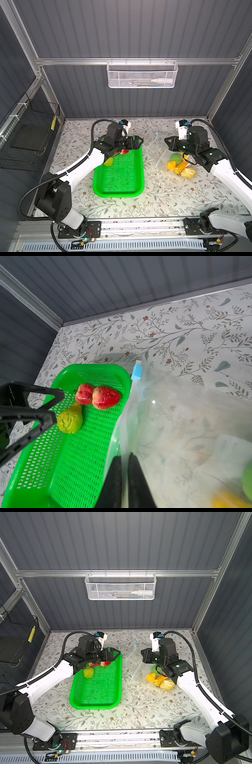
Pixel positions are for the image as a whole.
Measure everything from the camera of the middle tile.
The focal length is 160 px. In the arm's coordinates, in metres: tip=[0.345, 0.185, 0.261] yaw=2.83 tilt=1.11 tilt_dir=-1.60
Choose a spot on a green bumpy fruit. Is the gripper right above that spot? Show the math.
Green bumpy fruit: pixel (69, 420)
Going straight down, the gripper lands at: (189, 474)
Error right in the picture ~ -0.273 m
Error up in the picture ~ 0.119 m
Picture right, in the arm's axes = (cos(yaw), sin(yaw)) = (cos(2.83), sin(2.83)) = (-0.952, 0.307)
Picture up, in the arm's axes = (-sin(yaw), cos(yaw)) = (-0.307, -0.952)
Move = error right * picture right + error up * picture up = -0.273 * (-0.952, 0.307) + 0.119 * (-0.307, -0.952) = (0.223, -0.197) m
Target = tip + move = (0.345, 0.185) + (0.223, -0.197) = (0.568, -0.012) m
Length of the move = sqrt(0.223**2 + (-0.197)**2) = 0.298 m
Lined up (within 0.02 m)? 0.298 >= 0.02, so no
